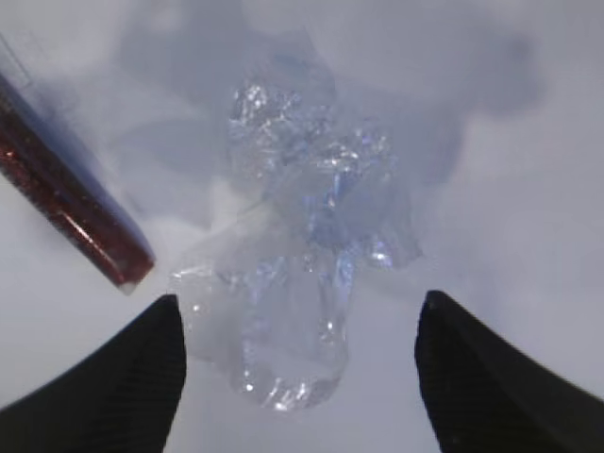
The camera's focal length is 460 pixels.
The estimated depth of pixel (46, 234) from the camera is 15.6 cm.
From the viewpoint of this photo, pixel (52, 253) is 15.9 cm away.
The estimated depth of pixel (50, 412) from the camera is 6.9 cm.
